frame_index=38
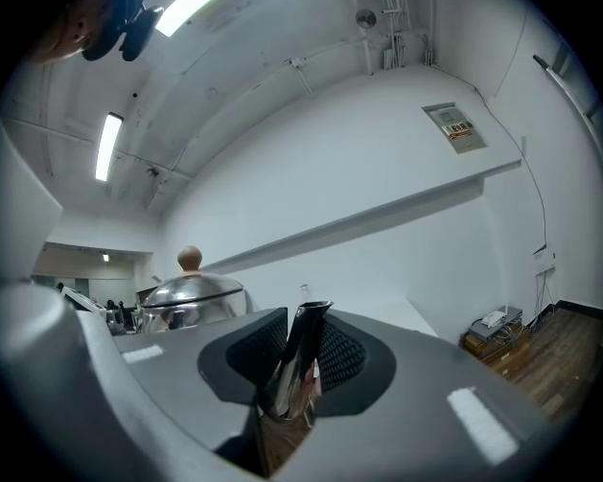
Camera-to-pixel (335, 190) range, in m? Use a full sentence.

Measured from the camera, pixel (335, 190) is 1.00 metres away.

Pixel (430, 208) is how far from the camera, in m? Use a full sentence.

Seen from the camera, pixel (430, 208) lies at a depth of 0.84 metres.

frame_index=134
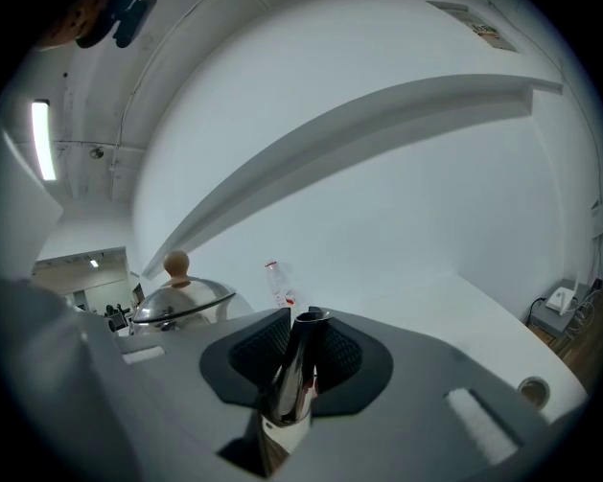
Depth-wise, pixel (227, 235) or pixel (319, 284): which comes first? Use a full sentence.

Looking at pixel (227, 235) and pixel (319, 284), the camera sits closer to pixel (319, 284).

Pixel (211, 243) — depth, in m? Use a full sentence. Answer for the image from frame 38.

Looking through the camera, pixel (211, 243) is about 1.59 metres away.

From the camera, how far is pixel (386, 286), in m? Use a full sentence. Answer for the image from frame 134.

The camera sees pixel (386, 286) at a depth of 0.51 metres.

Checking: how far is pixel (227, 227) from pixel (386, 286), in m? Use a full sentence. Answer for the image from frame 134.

The straight-line distance between pixel (227, 227) and pixel (386, 286) is 0.86 metres.

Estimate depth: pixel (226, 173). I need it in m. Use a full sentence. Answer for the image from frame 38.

The camera sees pixel (226, 173) at a depth of 1.58 metres.

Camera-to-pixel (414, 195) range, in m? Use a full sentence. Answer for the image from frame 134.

The z-distance from the camera to pixel (414, 195) is 0.42 metres.

